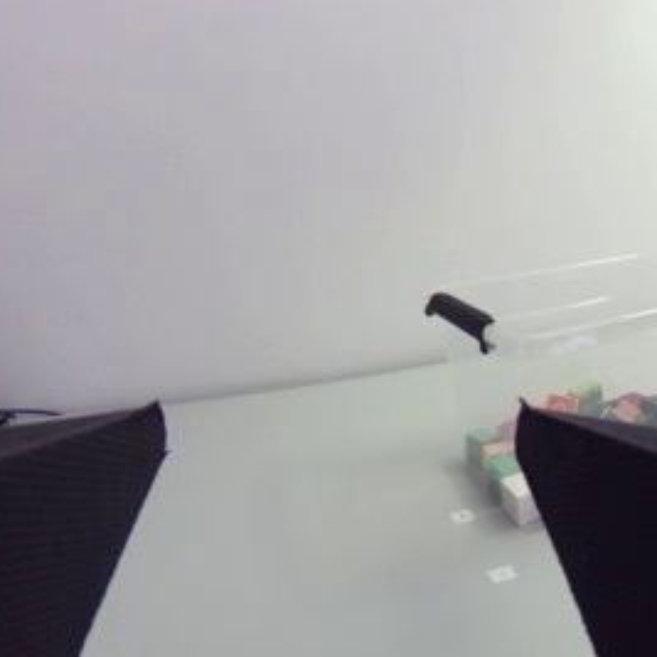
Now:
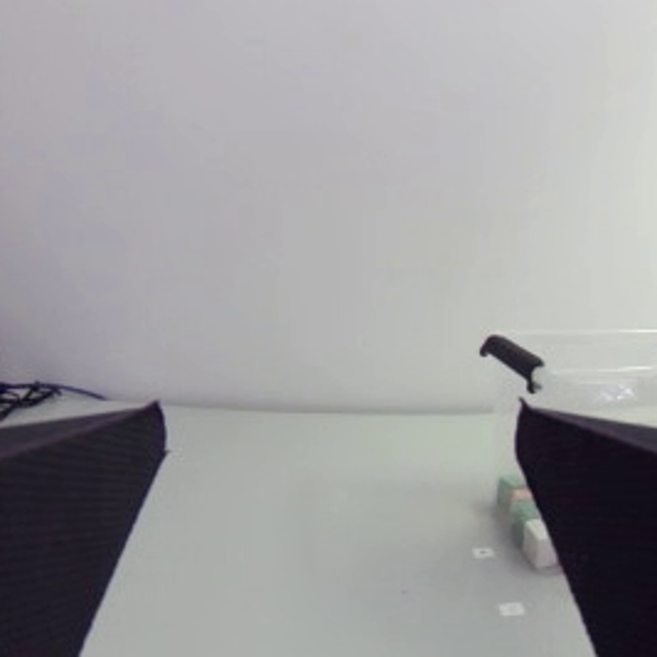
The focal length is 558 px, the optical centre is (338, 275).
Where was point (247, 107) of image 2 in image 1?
[151, 90]
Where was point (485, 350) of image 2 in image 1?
[431, 310]
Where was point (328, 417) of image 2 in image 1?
[285, 392]
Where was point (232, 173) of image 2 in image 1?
[146, 161]
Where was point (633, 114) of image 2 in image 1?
[553, 39]
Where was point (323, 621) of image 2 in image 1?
[312, 617]
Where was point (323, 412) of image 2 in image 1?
[279, 388]
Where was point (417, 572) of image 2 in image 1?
[398, 548]
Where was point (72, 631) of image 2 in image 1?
on the gripper
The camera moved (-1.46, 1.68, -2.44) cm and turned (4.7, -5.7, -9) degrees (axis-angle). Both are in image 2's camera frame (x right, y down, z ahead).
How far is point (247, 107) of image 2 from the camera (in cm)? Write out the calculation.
In image 1: (151, 90)
Lens distortion: too large to triangulate
Estimated depth ≈ 76.7 cm
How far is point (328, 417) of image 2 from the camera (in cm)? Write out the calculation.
In image 1: (285, 392)
Lens distortion: small
Without the rotation = (285, 392) rotated by (-4.7, 5.7, 9) degrees = (318, 434)
Shift in y = 434 - 417 = 17 px
Pixels from centre = 434 - 275 = 159 px
Depth = (focal length × move down - pixels from centre × move ahead) / shift = (558 × 1.68 - 159 × (-2.44)) / 17 = (937.44 - (-387.96)) / 17 = 1325.4 / 17 = 78.0 cm
